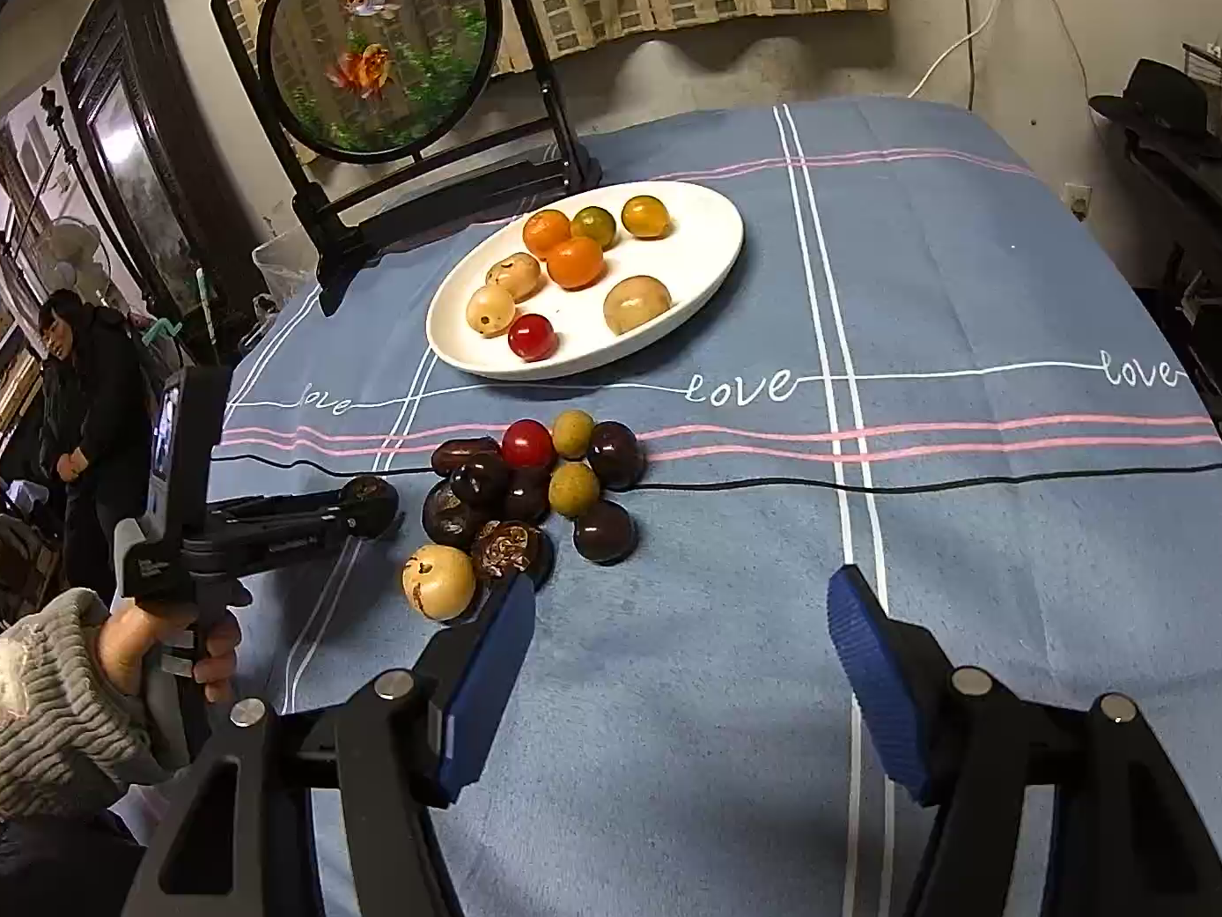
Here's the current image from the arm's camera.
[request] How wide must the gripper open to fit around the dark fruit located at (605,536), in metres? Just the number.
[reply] 0.029
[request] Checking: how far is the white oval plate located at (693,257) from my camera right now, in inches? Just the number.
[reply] 15.7
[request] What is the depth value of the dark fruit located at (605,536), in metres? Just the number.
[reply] 0.246
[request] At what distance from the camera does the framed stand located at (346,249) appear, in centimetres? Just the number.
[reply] 56.6
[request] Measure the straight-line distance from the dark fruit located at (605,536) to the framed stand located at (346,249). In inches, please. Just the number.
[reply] 23.0
